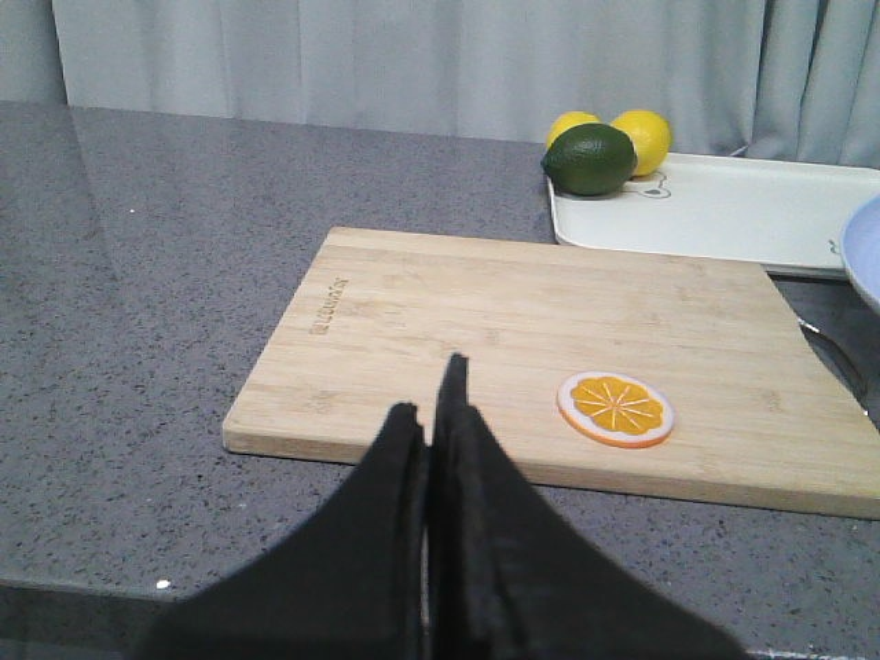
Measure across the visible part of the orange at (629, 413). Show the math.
Physical size ≈ 5.8 cm
Endpoints: (558, 390), (672, 428)
Apparent size = √((672 − 558)² + (428 − 390)²) = 120 px
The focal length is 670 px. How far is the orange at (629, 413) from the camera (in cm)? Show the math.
Depth = focal length × physical size ÷ apparent size = 670 × 5.8 ÷ 120 = 32.4 cm
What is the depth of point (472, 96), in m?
0.787
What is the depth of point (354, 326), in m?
0.406
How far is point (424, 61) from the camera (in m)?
0.768
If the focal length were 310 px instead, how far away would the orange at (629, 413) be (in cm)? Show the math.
Depth = focal length × physical size ÷ apparent size = 310 × 5.8 ÷ 120 = 15.0 cm
